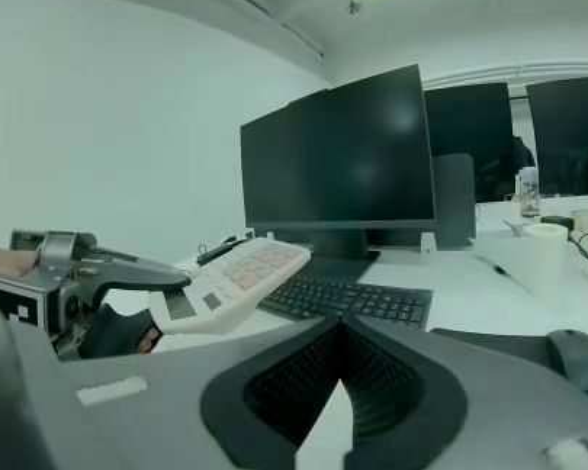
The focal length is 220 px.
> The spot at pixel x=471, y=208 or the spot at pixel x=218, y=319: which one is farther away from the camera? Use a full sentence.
Of the two, the spot at pixel x=471, y=208 and the spot at pixel x=218, y=319, the farther is the spot at pixel x=471, y=208.
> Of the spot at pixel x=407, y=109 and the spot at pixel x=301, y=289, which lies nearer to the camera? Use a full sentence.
Of the spot at pixel x=301, y=289 and the spot at pixel x=407, y=109, the one nearer the lens is the spot at pixel x=407, y=109.
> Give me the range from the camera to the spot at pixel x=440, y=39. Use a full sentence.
From the viewpoint of this photo, the spot at pixel x=440, y=39 is 62.8 inches away.
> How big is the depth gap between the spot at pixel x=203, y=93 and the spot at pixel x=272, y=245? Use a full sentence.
The distance from the camera to the spot at pixel x=203, y=93 minus the distance to the spot at pixel x=272, y=245 comes out to 47.5 inches.
